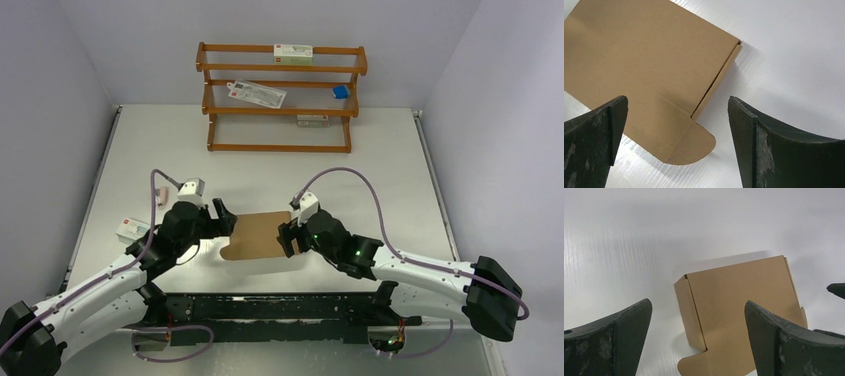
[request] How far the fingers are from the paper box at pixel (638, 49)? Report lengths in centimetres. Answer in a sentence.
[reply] The separation between the fingertips and the paper box at pixel (638, 49) measures 8.6 centimeters.
